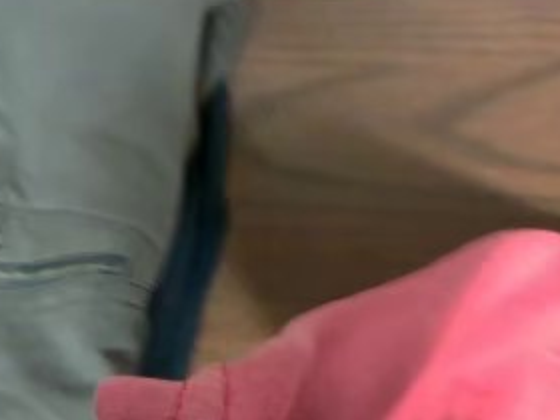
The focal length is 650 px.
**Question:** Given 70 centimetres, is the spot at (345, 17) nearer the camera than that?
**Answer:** yes

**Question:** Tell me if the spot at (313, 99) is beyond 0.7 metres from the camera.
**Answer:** no

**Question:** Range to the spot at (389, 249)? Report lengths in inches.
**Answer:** Around 13.1 inches.

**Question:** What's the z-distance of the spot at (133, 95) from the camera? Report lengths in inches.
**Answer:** About 10.3 inches.

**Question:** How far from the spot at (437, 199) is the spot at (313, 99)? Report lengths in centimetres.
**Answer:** roughly 8.7 centimetres

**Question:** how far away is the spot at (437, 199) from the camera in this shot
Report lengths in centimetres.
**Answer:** Estimated at 34.2 centimetres.

